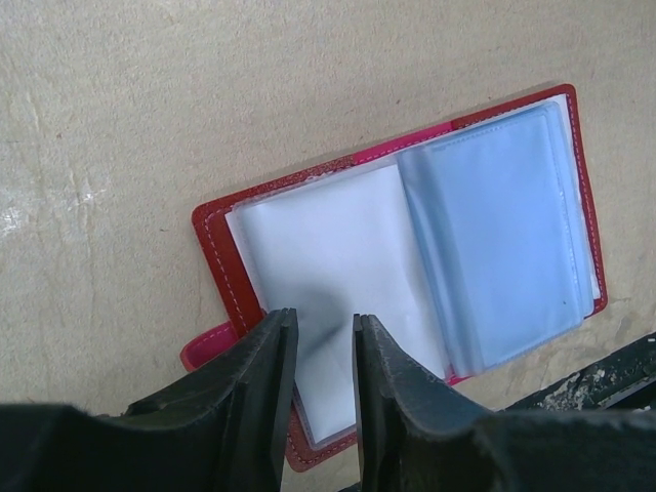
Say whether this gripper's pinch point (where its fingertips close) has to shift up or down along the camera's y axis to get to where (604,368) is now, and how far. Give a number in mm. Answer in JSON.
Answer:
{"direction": "down", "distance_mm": 36}

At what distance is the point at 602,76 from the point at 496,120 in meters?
0.065

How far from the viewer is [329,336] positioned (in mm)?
160

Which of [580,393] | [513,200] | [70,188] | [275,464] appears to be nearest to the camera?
[275,464]

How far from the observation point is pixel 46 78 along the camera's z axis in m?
0.131

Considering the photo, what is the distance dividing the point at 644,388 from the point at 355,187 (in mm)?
198

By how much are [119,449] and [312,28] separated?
0.143m

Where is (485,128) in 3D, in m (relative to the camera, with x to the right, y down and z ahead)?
(0.059, -0.044, 0.163)

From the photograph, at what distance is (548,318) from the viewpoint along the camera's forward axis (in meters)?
0.180

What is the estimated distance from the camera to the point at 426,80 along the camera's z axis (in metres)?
0.164

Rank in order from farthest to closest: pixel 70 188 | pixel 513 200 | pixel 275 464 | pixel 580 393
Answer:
pixel 580 393, pixel 513 200, pixel 70 188, pixel 275 464

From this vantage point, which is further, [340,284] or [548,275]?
[548,275]

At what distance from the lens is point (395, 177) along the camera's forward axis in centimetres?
15.6

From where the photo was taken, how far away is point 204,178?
0.147 meters

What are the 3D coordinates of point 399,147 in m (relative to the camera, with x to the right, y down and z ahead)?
(0.026, -0.036, 0.161)

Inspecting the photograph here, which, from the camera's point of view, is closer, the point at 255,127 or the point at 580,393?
the point at 255,127

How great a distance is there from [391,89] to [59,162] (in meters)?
0.111

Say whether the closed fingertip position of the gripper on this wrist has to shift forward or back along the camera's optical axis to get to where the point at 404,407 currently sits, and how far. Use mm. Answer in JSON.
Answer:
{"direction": "back", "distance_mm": 77}

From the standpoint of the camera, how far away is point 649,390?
22.3 centimetres

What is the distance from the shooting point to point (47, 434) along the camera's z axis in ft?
0.108

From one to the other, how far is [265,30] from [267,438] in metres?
0.124

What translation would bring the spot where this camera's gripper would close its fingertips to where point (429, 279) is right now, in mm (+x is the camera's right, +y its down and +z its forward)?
(40, -13, 18)

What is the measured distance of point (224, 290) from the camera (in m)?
0.149

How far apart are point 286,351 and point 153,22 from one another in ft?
0.354

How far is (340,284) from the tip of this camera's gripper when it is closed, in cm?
1.6

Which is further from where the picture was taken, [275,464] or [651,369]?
[651,369]

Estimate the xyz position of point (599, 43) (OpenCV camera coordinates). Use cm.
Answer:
(11.7, -8.7, 18.4)
